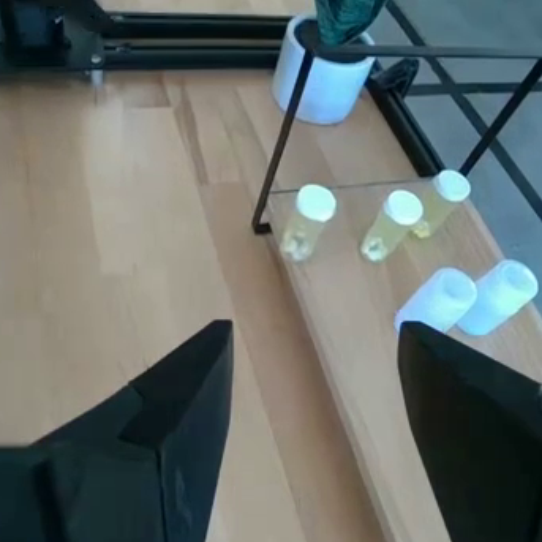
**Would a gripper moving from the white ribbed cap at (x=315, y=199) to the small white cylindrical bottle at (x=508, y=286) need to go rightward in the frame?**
Yes

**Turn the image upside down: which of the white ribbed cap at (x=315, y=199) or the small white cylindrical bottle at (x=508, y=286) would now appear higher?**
The small white cylindrical bottle

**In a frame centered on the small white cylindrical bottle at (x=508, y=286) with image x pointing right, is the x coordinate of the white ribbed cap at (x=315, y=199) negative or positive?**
Negative

